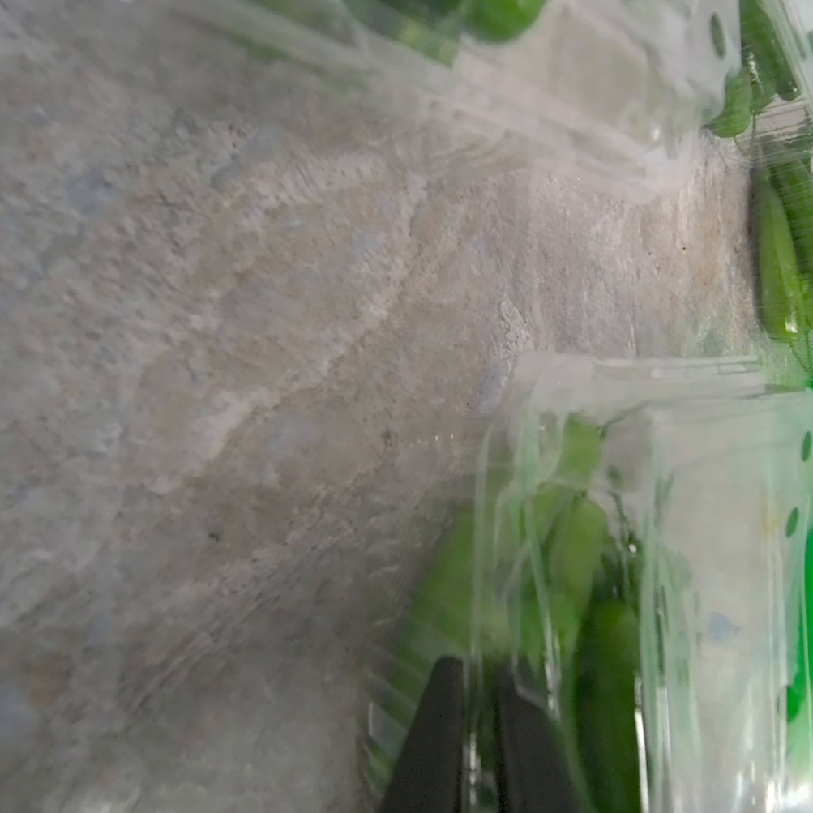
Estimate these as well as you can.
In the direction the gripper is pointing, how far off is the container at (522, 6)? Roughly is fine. 7 cm
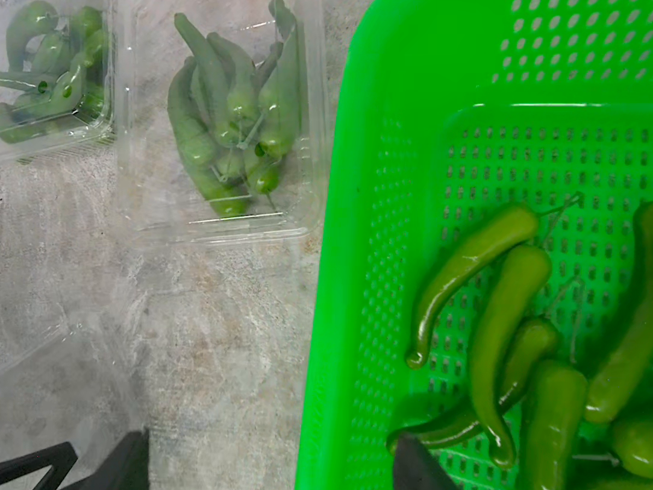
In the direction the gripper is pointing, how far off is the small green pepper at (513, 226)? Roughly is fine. 12 cm
